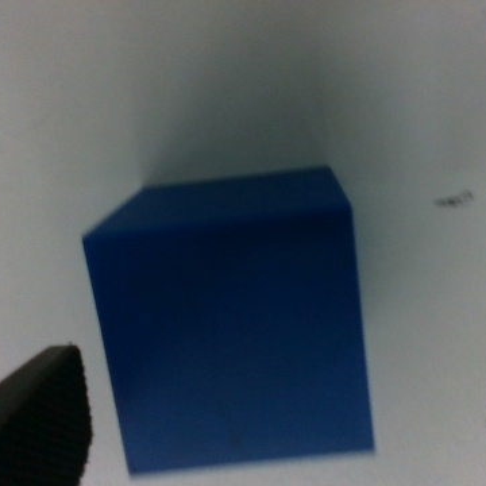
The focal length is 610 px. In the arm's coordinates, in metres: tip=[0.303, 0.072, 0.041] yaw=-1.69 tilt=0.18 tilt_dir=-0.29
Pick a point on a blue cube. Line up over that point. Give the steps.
Blue cube: pixel (230, 324)
Going straight down, the gripper lands at: (294, 393)
Gap right in the picture ≈ -0.014 m
Gap up in the picture ≈ 0.014 m
Picture right, in the arm's axes = (cos(yaw), sin(yaw)) = (cos(-1.69), sin(-1.69)) = (-0.119, -0.993)
Picture up, in the arm's axes = (-sin(yaw), cos(yaw)) = (0.993, -0.119)
Move = gap right × picture right + gap up × picture up = -0.014 × (-0.119, -0.993) + 0.014 × (0.993, -0.119) = (0.016, 0.012) m
Target = tip + move = (0.303, 0.072) + (0.016, 0.012) = (0.319, 0.084) m
Distance to move = √(0.016² + 0.012²) = 0.02000 m
Lined up to begin with (within 0.02 m)? 0.02000 ≥ 0.02, so no
